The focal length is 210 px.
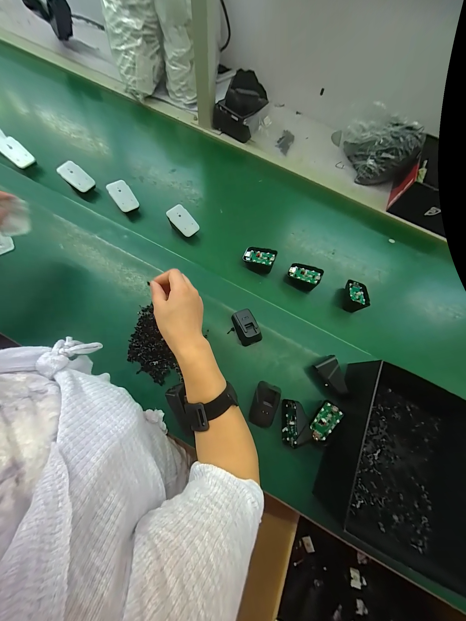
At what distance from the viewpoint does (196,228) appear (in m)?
0.456

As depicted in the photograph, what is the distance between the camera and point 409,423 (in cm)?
36.3

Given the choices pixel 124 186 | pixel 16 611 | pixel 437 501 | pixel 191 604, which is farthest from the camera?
pixel 124 186

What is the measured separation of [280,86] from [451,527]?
3.497 ft

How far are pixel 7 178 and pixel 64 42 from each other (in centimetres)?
49.5

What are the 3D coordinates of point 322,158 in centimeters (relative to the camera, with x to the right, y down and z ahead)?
(25.1, -42.9, 57.7)

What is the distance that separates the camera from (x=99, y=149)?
82.5 centimetres

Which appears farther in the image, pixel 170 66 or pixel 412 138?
pixel 170 66

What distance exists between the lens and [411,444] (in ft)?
1.165

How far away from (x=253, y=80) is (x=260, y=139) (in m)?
0.172

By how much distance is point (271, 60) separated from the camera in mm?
562

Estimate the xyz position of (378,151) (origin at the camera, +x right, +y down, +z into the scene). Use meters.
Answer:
(0.354, -0.387, 0.501)

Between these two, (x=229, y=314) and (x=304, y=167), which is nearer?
(x=229, y=314)

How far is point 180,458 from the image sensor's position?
348mm

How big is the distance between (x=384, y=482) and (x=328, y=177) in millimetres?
696

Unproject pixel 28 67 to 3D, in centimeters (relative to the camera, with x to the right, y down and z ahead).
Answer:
(-58.3, -69.4, 58.5)

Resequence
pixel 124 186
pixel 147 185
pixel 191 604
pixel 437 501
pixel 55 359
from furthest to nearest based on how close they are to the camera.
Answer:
pixel 147 185, pixel 124 186, pixel 437 501, pixel 55 359, pixel 191 604

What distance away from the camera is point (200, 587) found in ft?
0.463

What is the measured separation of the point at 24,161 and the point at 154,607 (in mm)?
737

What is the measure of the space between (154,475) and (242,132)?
0.739 m

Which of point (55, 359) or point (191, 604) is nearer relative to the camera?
point (191, 604)

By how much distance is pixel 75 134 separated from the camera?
777 mm

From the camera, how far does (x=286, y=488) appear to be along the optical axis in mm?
332
